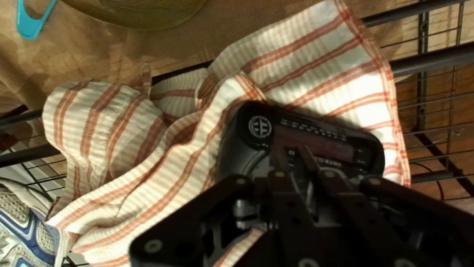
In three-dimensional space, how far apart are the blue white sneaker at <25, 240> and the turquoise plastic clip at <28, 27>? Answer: 39.9 cm
